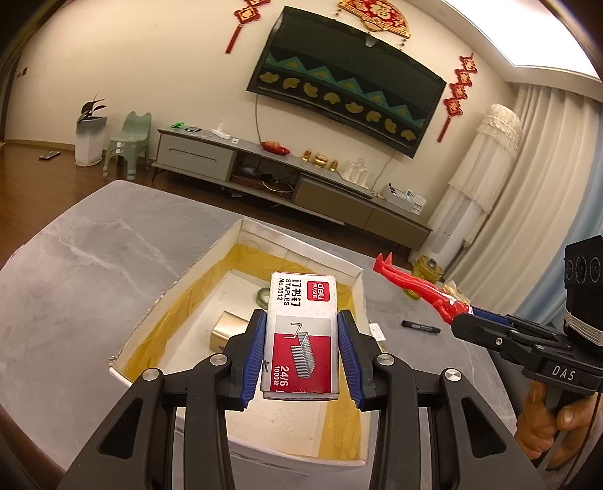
Can you tell how far the gold cube seen at (230, 327) is from the camera (feet)?
Answer: 0.9
Report the point-to-point distance between the gold cube seen at (230, 327) and the surface at (157, 160). Report lengths in feet.
Answer: 5.6
When you look at this picture and think about how far things are from the camera, which would you say is nearer, the open white container seen at (301, 245) or the surface at (433, 296)?
Answer: surface at (433, 296)
Depth to the surface at (320, 233), please. Report lengths in feet.
Answer: 5.9
Camera-to-surface at (164, 109) range (feet)?
Answer: 4.7
